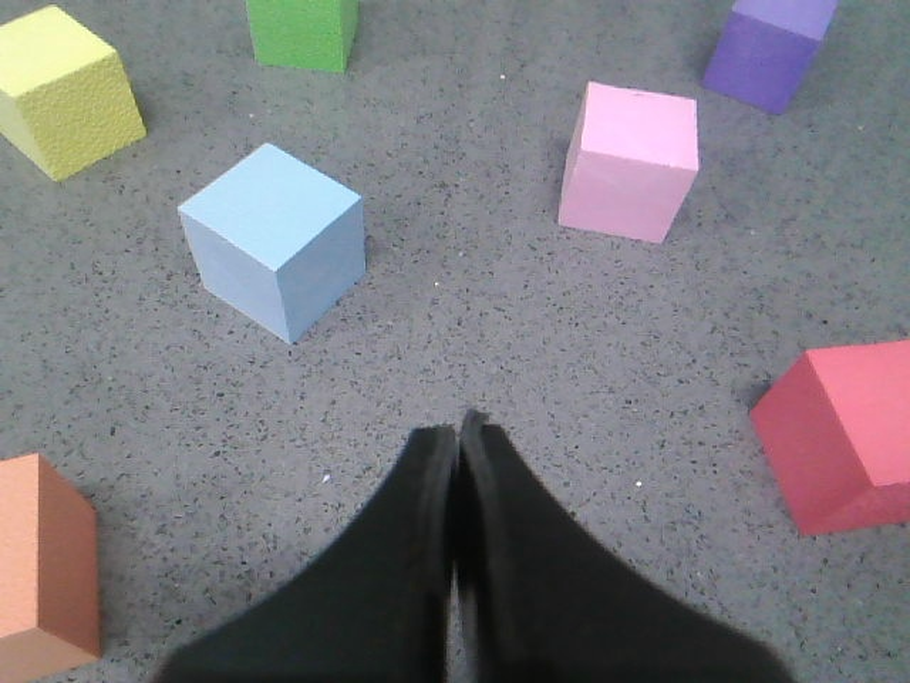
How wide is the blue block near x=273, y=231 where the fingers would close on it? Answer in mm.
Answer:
83 millimetres.
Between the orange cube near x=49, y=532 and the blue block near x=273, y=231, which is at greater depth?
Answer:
The blue block.
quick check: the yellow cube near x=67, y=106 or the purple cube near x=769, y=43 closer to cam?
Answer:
The yellow cube.
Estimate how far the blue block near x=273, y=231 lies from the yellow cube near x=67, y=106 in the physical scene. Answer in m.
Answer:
0.159 metres.
